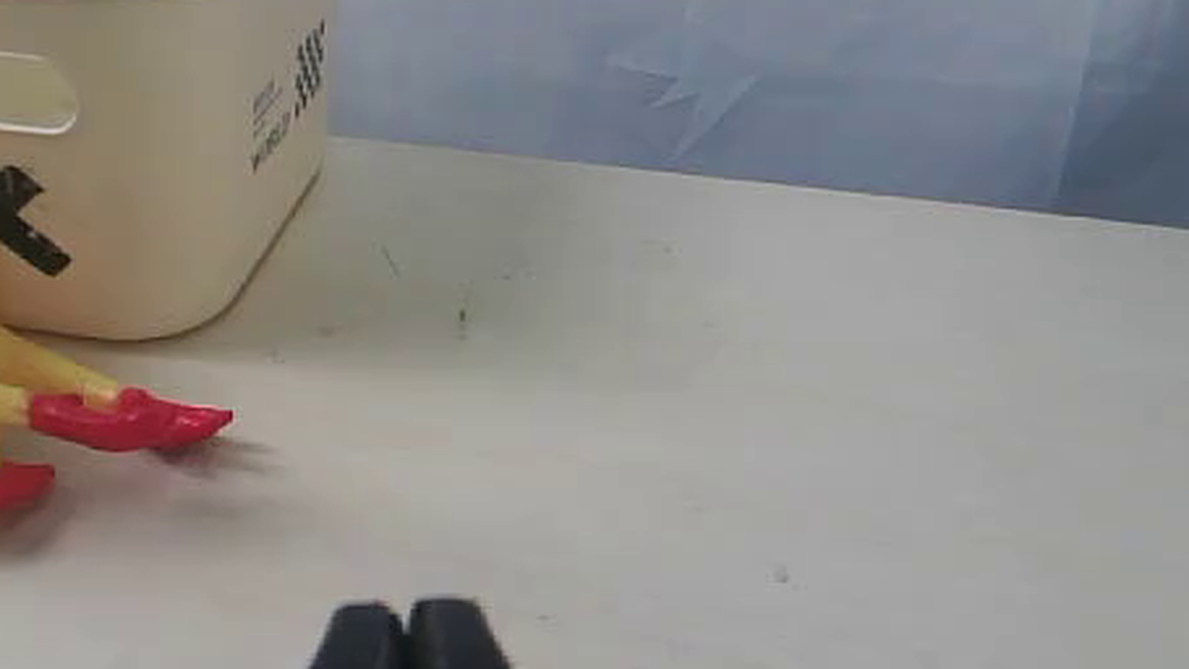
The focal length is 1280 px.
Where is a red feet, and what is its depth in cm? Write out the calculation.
Position in the image: (139, 419)
Edge pixels: (30, 420), (228, 420)
Apparent size = 228 - 30 = 198 px
Physical size: about 6.9 cm
Depth = focal length * physical size / apparent size = 1280 * 6.9 / 198 = 44.6 cm
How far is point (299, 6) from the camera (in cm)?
54.6
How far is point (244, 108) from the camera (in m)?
0.502
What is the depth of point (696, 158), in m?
0.816
